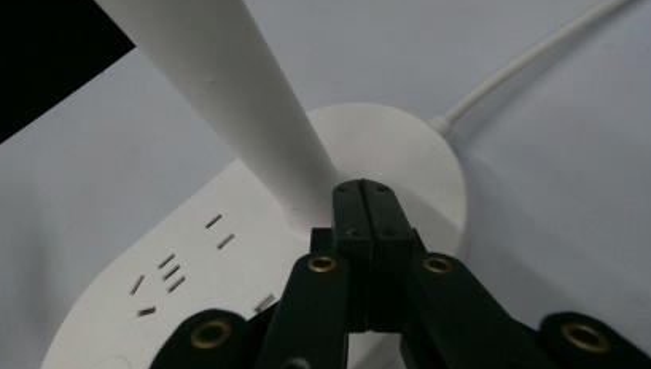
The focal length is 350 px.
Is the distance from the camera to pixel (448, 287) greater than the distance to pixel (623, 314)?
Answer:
no
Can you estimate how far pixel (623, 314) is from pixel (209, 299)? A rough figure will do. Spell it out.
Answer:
one hundred thirty-four millimetres
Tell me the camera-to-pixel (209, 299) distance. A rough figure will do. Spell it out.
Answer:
one hundred twenty-three millimetres
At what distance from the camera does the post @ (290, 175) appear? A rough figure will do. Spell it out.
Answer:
ninety-nine millimetres
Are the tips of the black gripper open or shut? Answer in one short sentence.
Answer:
The gripper's tips are shut.
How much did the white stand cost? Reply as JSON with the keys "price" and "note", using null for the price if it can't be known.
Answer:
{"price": null, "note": "The photo doesn't show what the stand cost, so I can't tell."}
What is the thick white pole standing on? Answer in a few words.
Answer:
A rounded white base
